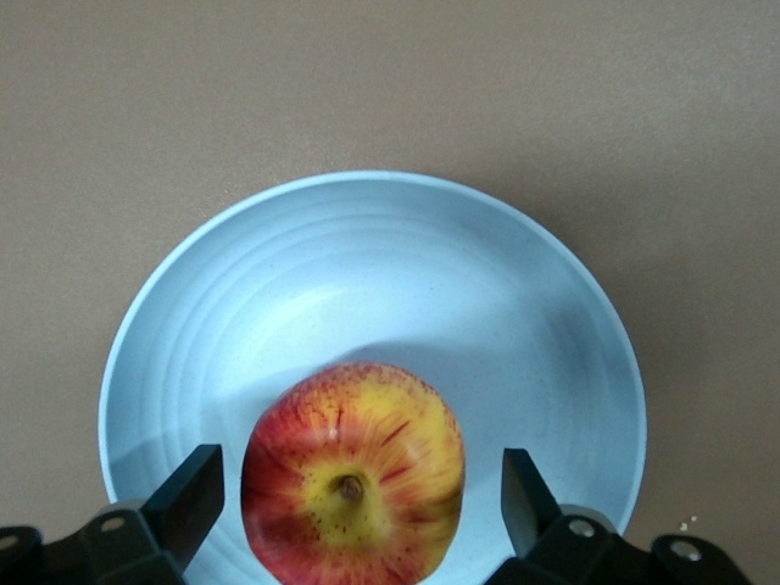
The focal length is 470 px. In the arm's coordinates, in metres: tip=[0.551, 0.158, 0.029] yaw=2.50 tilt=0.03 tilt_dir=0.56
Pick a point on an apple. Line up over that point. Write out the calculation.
Apple: at (354, 474)
Where the gripper would land: (364, 476)
Offset right in the picture ≈ -0.001 m
Offset up in the picture ≈ 0.014 m
Picture right, in the arm's axes = (cos(yaw), sin(yaw)) = (cos(2.50), sin(2.50)) = (-0.801, 0.598)
Picture up, in the arm's axes = (-sin(yaw), cos(yaw)) = (-0.598, -0.801)
Move = offset right × picture right + offset up × picture up = -0.001 × (-0.801, 0.598) + 0.014 × (-0.598, -0.801) = (-0.008, -0.012) m
Goal = tip + move = (0.551, 0.158) + (-0.008, -0.012) = (0.543, 0.146) m
Length of the move = √((-0.008)² + (-0.012)²) = 0.014 m
Already lined up (within 0.02 m)? 0.014 < 0.02, so yes
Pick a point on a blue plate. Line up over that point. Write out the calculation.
Blue plate: at (416, 273)
Where the gripper would land: (364, 476)
Offset right in the picture ≈ 0.020 m
Offset up in the picture ≈ 0.069 m
Picture right, in the arm's axes = (cos(yaw), sin(yaw)) = (cos(2.50), sin(2.50)) = (-0.801, 0.598)
Picture up, in the arm's axes = (-sin(yaw), cos(yaw)) = (-0.598, -0.801)
Move = offset right × picture right + offset up × picture up = 0.020 × (-0.801, 0.598) + 0.069 × (-0.598, -0.801) = (-0.057, -0.043) m
Goal = tip + move = (0.551, 0.158) + (-0.057, -0.043) = (0.494, 0.115) m
Length of the move = √((-0.057)² + (-0.043)²) = 0.071 m
Already lined up (within 0.02 m)? 0.071 ≥ 0.02, so no
